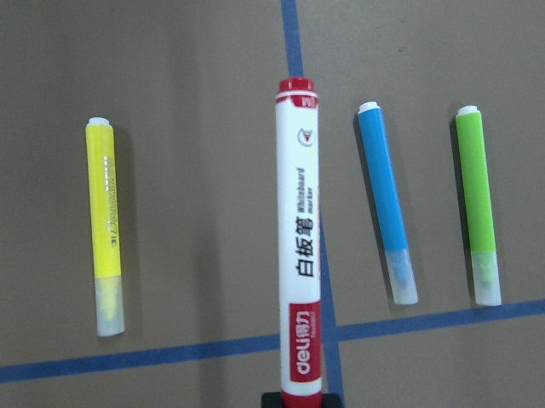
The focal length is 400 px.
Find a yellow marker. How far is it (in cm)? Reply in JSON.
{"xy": [106, 221], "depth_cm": 24.1}
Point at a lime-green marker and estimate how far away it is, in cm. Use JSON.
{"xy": [476, 205], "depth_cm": 26.0}
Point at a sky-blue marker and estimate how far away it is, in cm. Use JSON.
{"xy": [384, 205], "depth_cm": 25.6}
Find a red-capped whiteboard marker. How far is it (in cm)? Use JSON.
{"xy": [297, 255], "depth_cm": 13.7}
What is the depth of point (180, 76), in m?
0.26
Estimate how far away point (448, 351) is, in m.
0.27
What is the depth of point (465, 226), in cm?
27.1
